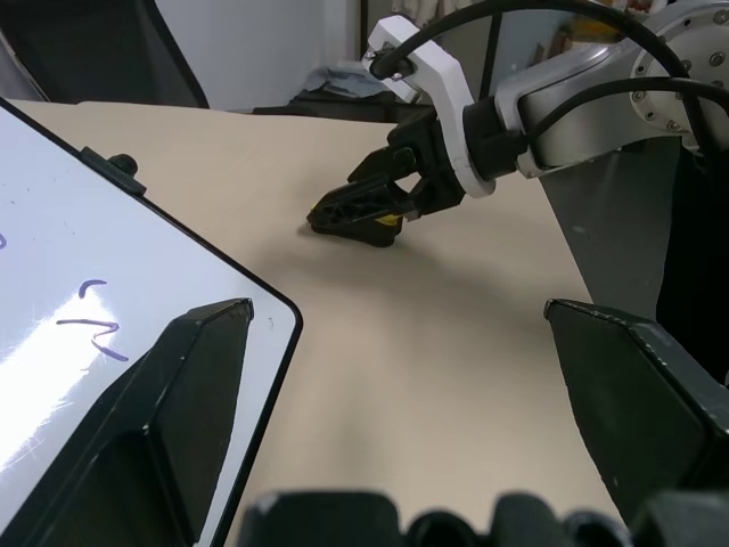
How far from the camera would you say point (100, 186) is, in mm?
Close to 192 millimeters.

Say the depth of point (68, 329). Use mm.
I'd say 152 millimeters.

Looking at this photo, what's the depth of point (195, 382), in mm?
70 millimeters or so.

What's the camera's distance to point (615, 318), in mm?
Depth: 79 millimeters.

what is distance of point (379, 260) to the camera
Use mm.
Looks like 348 millimeters.

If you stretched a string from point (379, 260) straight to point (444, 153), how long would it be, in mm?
Straight line: 106 millimeters.

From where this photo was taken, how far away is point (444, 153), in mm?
Maybe 271 millimeters.

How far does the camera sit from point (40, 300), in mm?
Its depth is about 150 millimeters.

